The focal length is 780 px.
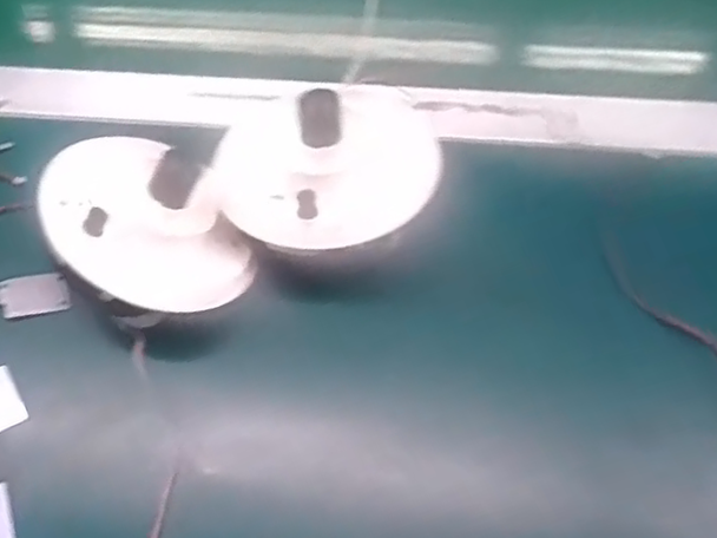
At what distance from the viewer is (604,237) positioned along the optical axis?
492 millimetres

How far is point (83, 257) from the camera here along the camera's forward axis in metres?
0.381

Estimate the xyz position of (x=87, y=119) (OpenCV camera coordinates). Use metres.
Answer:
(-0.181, -0.100, 0.496)

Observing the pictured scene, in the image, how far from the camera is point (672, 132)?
535 millimetres

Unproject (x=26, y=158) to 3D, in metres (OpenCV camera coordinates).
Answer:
(-0.215, -0.072, 0.476)

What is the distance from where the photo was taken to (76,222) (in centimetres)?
38.9

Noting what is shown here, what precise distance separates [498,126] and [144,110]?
0.229 metres

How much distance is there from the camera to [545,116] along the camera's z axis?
53.0 centimetres

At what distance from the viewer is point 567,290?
498mm

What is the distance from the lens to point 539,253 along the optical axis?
19.58 inches

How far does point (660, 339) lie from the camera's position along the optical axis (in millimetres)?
476

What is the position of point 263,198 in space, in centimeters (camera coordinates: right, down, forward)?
(-5.5, -4.0, 43.6)

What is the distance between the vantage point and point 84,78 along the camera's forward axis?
0.514 meters
